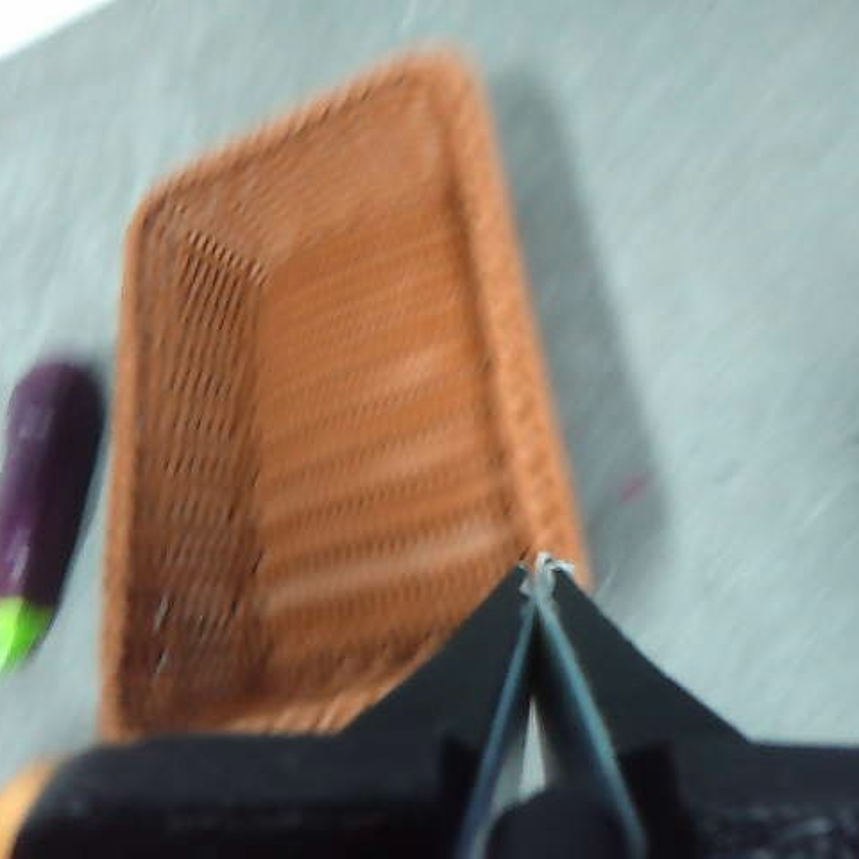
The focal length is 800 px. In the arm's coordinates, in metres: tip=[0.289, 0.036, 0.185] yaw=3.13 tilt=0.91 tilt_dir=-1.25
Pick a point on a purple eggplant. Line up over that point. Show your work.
Purple eggplant: pixel (56, 401)
Spot straight below the gripper: (738, 720)
Error right in the image ≈ -0.331 m
Error up in the image ≈ 0.167 m
Image right, in the arm's axes = (cos(yaw), sin(yaw)) = (cos(3.13), sin(3.13)) = (-1.000, 0.012)
Image up, in the arm's axes = (-sin(yaw), cos(yaw)) = (-0.012, -1.000)
Move = error right × image right + error up × image up = -0.331 × (-1.000, 0.012) + 0.167 × (-0.012, -1.000) = (0.329, -0.171) m
Target = tip + move = (0.289, 0.036) + (0.329, -0.171) = (0.618, -0.135) m
Distance to move = √(0.329² + (-0.171)²) = 0.371 m
Lined up before the move (within 0.02 m)? 0.371 ≥ 0.02, so no
